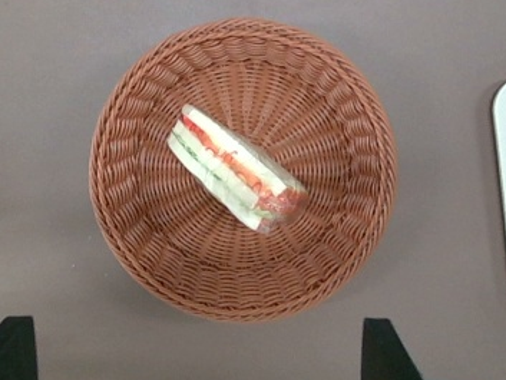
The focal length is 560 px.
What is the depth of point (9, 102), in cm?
57.0
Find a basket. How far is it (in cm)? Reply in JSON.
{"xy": [280, 86], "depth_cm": 56.0}
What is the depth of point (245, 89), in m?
0.559
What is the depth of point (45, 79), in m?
0.568
